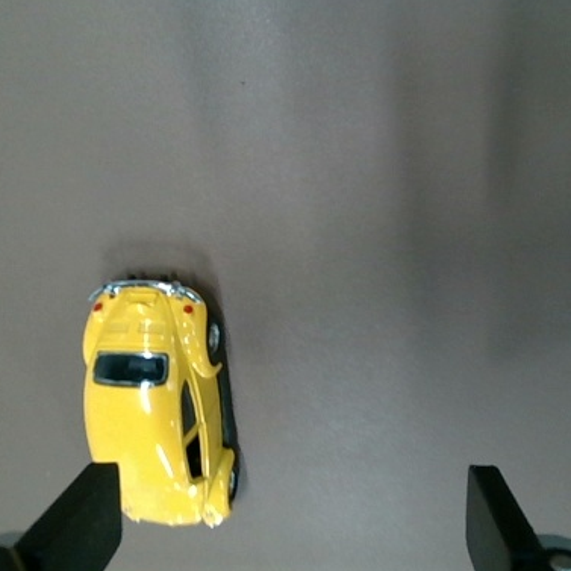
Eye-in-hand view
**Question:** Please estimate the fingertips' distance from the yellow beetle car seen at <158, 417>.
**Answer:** Around 0.059 m, I'd say.

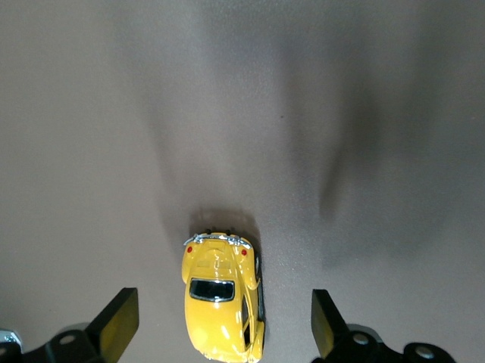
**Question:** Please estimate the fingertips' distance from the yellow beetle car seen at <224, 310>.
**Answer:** Around 0.008 m, I'd say.

